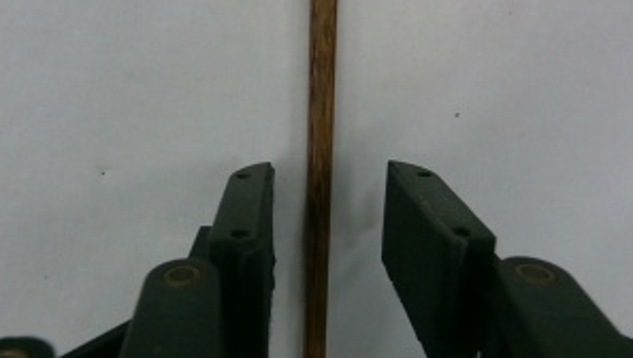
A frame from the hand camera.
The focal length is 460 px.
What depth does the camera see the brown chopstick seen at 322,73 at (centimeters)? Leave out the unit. 11.2
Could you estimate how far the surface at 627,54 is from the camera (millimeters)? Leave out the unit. 125
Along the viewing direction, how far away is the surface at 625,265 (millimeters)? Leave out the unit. 132
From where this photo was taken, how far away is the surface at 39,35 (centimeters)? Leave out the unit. 10.4
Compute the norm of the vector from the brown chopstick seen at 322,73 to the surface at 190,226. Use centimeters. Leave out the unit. 5.0
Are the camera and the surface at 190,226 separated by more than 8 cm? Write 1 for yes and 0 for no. 1
